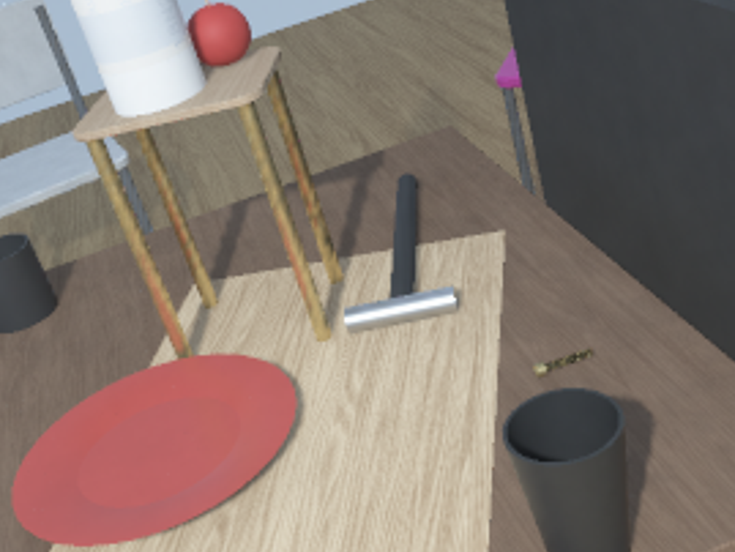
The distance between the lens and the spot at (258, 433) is 928 mm.
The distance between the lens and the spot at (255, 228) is 1344 mm.
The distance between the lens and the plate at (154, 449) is 961 mm.
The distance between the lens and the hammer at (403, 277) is 1074 mm.
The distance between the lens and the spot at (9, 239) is 1297 mm.
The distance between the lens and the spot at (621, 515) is 672 mm.
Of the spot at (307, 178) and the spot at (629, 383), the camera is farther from the spot at (307, 178).
